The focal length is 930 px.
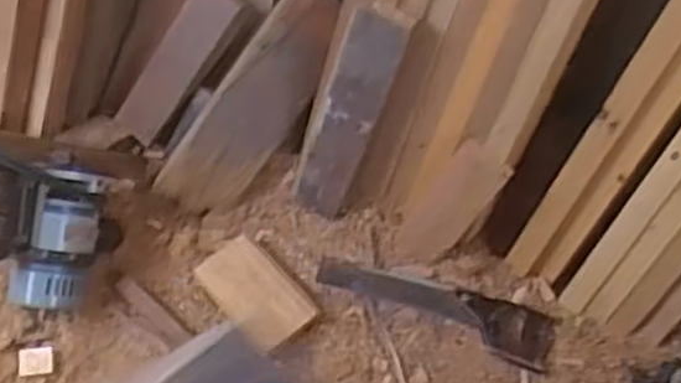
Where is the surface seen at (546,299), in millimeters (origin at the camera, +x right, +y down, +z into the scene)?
(302, 158, 1383)

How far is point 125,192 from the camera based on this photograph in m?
1.41

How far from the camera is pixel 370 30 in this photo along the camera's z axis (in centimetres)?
121.5

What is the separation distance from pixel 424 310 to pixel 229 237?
1.013ft

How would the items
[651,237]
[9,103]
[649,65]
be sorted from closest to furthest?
[649,65] → [651,237] → [9,103]

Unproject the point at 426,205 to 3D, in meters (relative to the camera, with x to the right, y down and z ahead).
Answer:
(0.124, 0.020, 1.356)

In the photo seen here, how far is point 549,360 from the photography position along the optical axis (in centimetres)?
136.8

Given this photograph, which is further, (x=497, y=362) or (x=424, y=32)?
(x=497, y=362)

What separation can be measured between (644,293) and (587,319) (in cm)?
10.3

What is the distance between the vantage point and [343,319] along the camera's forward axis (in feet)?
4.45

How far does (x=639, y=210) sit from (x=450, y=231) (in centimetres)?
26.9

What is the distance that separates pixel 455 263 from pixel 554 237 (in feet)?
0.48

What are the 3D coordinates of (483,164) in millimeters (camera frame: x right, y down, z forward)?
(192, -37, 1267)

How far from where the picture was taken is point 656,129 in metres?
1.14

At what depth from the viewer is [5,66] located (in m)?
1.33

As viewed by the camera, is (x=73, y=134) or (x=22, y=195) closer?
(x=22, y=195)

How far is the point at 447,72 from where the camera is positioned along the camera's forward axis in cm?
123.4

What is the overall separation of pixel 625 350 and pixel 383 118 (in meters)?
0.48

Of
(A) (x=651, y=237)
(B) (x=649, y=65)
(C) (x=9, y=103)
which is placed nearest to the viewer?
(B) (x=649, y=65)

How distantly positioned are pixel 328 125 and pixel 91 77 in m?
0.39

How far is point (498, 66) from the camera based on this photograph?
1182 millimetres

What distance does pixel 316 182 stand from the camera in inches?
54.83

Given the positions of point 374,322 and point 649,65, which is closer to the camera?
point 649,65
